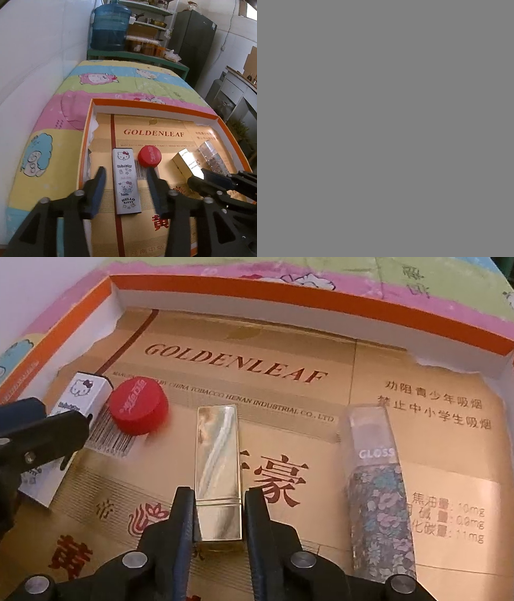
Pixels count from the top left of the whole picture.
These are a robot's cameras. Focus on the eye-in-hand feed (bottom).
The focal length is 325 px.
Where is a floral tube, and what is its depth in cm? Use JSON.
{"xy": [379, 495], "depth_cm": 10.7}
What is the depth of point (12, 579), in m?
0.118
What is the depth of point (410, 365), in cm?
17.4
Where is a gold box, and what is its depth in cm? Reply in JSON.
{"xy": [218, 474], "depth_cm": 12.1}
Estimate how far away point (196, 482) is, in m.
0.120
